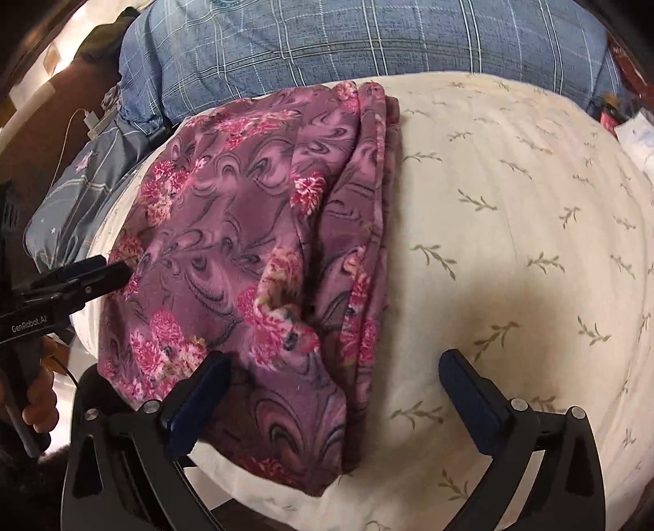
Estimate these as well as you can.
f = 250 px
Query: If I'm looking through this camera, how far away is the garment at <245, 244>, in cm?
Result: 10.6 centimeters
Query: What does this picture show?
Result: An open dark gripper is above a folded purple floral cloth on a cream surface with a leaf-sprig print, with blue striped fabric behind it and part of a hand at the left.
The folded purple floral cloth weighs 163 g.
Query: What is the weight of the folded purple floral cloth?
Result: 163 g
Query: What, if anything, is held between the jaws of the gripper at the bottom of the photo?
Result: Nothing
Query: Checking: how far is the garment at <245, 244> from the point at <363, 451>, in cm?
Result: 10.7 centimeters
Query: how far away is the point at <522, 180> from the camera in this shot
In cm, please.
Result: 12.3 centimeters
